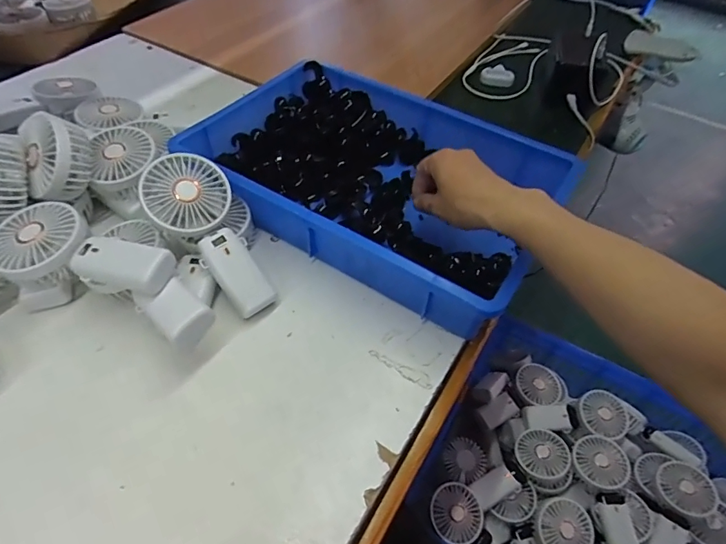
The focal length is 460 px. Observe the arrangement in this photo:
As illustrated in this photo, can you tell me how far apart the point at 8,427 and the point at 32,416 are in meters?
0.020

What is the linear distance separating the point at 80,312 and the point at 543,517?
71.8 cm

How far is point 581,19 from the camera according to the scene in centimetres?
85.2

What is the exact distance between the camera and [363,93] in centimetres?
67.7

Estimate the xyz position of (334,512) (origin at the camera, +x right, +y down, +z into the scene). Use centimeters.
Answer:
(-2.3, 19.7, 37.6)

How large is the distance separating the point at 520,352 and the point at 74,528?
84.2 cm

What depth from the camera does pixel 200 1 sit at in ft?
3.713

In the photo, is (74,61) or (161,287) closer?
(161,287)

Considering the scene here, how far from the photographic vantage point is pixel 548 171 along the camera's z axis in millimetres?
589

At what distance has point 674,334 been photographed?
31.7 centimetres

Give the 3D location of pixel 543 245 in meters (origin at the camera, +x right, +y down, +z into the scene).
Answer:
(0.155, -0.022, 0.392)

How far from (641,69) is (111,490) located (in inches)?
48.75

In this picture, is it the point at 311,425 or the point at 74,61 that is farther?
the point at 74,61

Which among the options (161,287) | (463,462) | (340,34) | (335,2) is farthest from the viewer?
(335,2)

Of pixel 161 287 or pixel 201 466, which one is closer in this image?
pixel 201 466

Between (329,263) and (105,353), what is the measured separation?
0.246 m

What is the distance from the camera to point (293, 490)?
0.385 metres

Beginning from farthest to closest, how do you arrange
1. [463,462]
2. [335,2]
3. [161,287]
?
[335,2] → [463,462] → [161,287]

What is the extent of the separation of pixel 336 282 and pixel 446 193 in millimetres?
159

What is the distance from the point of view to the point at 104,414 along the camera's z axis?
1.368 feet

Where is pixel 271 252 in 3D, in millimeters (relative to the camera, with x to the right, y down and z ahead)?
(-110, -23, 548)

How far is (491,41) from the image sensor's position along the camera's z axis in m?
0.989

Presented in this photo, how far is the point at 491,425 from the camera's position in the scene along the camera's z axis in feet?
2.819
